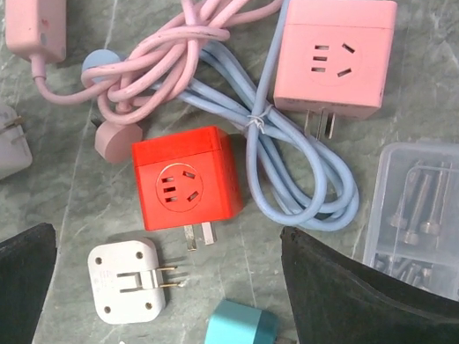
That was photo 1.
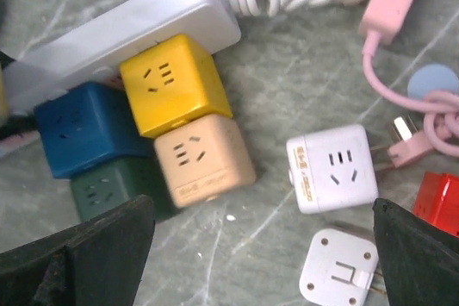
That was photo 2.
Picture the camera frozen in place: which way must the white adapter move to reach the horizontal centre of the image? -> left
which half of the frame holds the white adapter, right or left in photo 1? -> left
